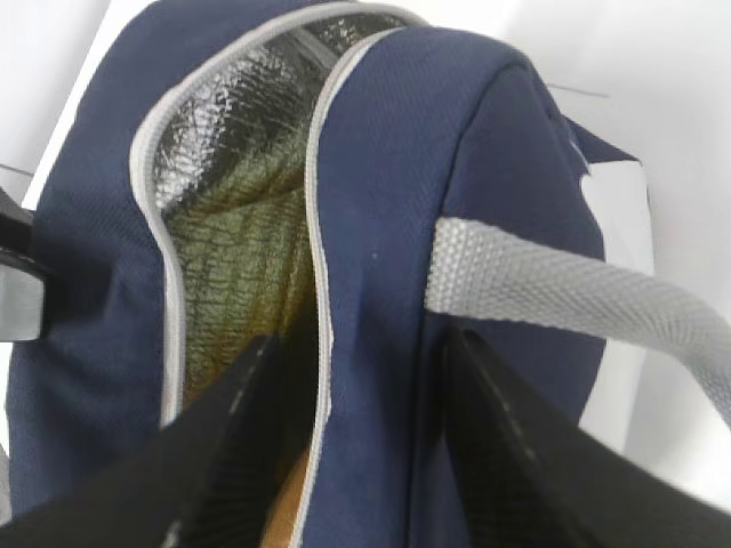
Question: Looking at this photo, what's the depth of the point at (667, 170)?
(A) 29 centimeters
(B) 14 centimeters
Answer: (A)

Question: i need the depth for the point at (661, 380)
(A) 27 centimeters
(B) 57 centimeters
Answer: (A)

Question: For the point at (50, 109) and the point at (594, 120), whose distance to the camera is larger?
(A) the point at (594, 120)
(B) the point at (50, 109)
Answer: (B)

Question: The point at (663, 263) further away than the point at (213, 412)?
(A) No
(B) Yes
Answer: (B)

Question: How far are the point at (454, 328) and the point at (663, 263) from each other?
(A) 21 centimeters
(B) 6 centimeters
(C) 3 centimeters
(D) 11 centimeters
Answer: (A)

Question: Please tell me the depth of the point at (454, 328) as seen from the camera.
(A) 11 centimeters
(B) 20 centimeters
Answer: (A)

